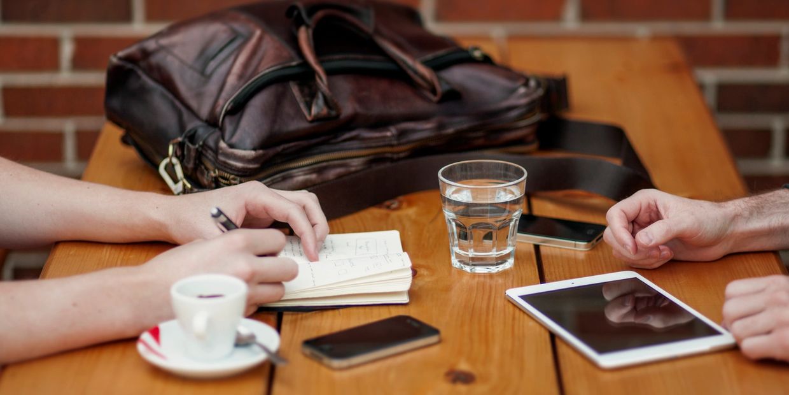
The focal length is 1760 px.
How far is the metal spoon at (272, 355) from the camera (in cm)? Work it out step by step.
Opposite edges: (236, 335), (286, 360)
Real size across the view ≈ 5.6 cm
Size in the image = √((286 − 236)² + (360 − 335)²) = 56 px
Distance = focal length × real size ÷ size in the image = 1760 × 5.6 ÷ 56 = 176.0 cm
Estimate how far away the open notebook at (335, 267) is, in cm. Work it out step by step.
Opposite edges: (265, 305), (408, 298)
Real size across the view ≈ 15.5 cm
Size in the image = √((408 − 265)² + (305 − 298)²) = 143 px
Distance = focal length × real size ÷ size in the image = 1760 × 15.5 ÷ 143 = 190.8 cm
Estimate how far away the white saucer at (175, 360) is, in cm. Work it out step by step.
Opposite edges: (136, 349), (280, 345)
Real size across the view ≈ 14.3 cm
Size in the image = √((280 − 136)² + (349 − 345)²) = 144 px
Distance = focal length × real size ÷ size in the image = 1760 × 14.3 ÷ 144 = 174.8 cm
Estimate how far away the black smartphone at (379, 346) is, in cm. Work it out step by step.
Opposite edges: (310, 358), (432, 325)
Real size across the view ≈ 12.8 cm
Size in the image = √((432 − 310)² + (358 − 325)²) = 126 px
Distance = focal length × real size ÷ size in the image = 1760 × 12.8 ÷ 126 = 178.8 cm
